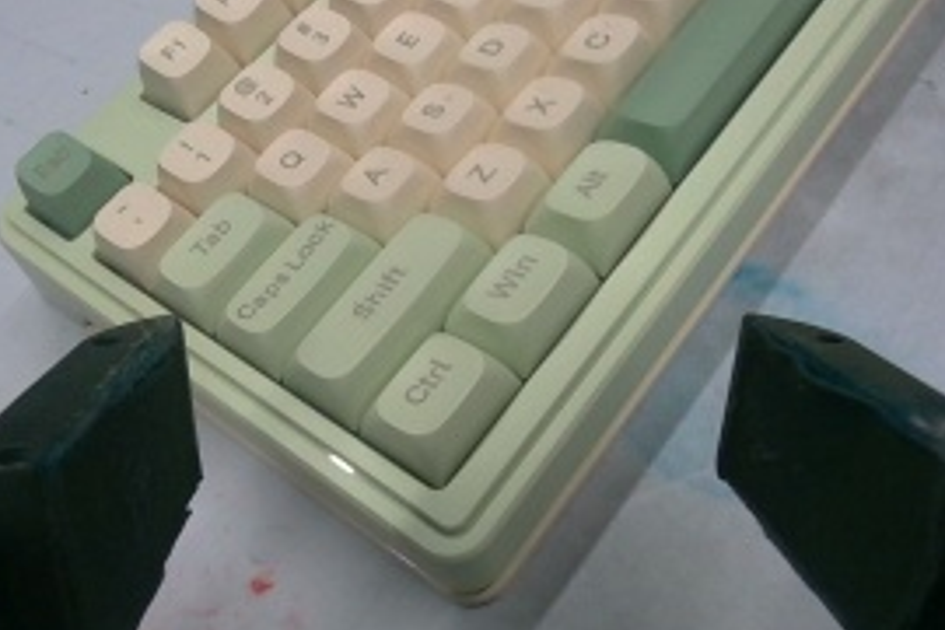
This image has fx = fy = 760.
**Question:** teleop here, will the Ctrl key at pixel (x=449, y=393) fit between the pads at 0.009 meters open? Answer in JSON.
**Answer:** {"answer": false}

